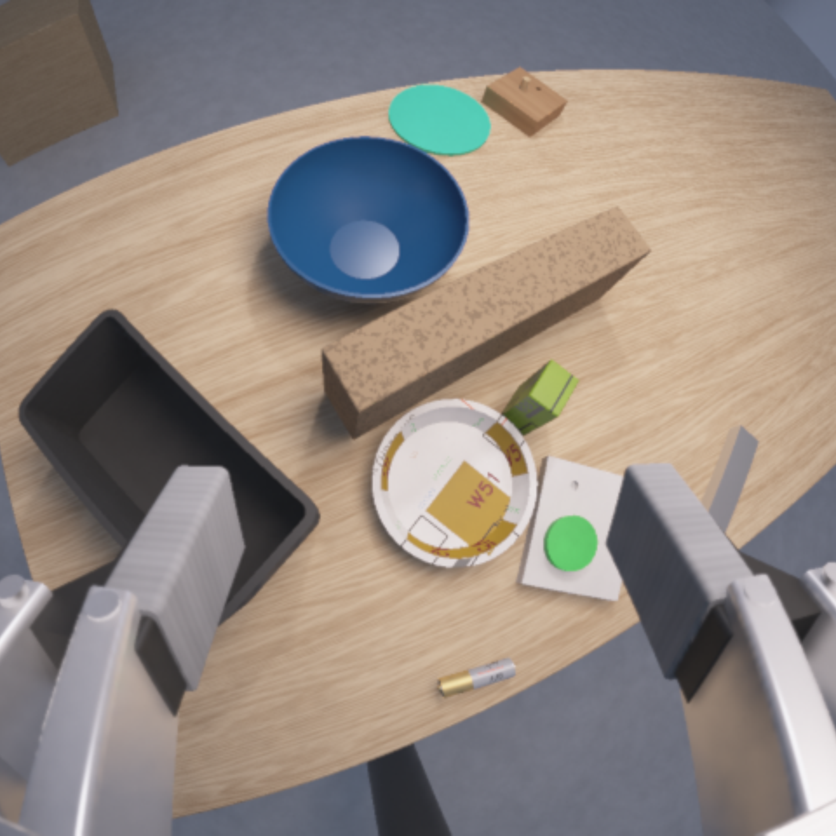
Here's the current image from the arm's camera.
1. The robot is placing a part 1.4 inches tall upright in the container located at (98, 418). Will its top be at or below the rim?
yes
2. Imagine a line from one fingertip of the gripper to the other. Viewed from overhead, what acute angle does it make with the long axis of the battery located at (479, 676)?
13°
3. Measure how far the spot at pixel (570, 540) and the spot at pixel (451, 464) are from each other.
3.8 inches
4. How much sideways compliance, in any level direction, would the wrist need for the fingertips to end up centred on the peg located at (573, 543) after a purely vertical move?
5.5 inches
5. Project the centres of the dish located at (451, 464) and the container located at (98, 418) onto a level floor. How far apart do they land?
6.9 inches
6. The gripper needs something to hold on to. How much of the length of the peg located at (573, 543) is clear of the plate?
0.3 inches
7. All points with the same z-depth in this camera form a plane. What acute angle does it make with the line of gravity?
74°
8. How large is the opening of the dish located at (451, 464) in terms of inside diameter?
3.9 inches
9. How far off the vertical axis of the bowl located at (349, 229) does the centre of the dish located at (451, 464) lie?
7.2 inches
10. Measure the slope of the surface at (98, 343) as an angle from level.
90°
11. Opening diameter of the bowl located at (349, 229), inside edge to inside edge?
5.1 inches
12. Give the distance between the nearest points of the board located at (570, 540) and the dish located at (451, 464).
0.3 inches
